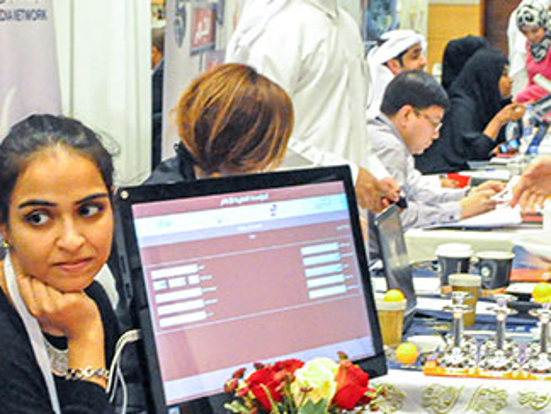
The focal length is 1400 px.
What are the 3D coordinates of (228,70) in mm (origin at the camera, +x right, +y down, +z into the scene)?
(-107, -312, 3200)

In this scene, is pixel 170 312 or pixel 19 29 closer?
pixel 170 312

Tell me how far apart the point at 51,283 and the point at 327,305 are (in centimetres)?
48

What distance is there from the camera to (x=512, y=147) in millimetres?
7941

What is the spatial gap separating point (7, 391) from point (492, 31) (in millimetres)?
12169

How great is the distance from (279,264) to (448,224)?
101 inches

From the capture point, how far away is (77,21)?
573 centimetres

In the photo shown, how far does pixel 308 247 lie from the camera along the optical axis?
7.75 ft

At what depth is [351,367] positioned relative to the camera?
186 cm

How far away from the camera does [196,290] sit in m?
2.16

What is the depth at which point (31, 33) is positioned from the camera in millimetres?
3808

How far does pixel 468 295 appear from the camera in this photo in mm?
3293

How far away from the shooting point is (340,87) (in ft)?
17.8

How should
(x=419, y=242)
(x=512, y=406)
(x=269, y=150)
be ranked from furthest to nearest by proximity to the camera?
(x=419, y=242) → (x=269, y=150) → (x=512, y=406)

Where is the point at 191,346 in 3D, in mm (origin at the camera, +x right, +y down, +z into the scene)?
(-129, 214, 2139)

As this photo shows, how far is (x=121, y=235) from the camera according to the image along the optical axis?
82.5 inches

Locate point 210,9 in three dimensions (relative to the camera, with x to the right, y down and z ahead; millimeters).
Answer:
(-271, -817, 5779)

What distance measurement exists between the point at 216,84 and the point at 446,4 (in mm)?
10812

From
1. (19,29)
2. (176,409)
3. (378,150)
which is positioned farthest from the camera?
(378,150)

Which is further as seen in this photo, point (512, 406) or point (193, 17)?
point (193, 17)

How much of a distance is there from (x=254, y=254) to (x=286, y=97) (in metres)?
0.94

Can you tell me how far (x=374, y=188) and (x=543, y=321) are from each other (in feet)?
3.62
